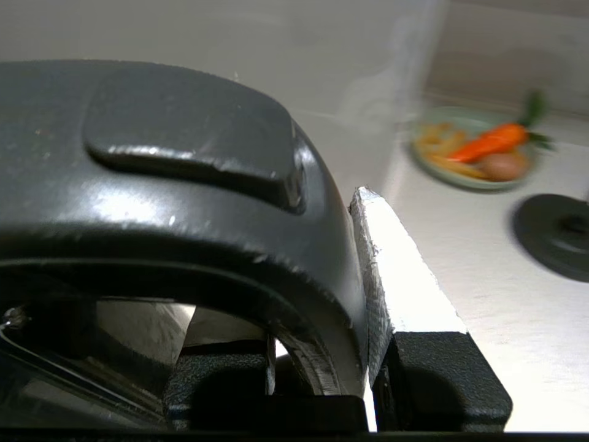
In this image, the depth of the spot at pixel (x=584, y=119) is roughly 65.0 centimetres.
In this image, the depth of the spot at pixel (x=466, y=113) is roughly 69.1 centimetres.
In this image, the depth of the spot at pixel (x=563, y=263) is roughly 51.1 centimetres.
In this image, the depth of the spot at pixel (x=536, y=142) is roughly 68.0 centimetres.
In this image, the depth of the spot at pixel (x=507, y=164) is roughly 60.8 centimetres.
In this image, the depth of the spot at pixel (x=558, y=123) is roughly 66.4 centimetres.
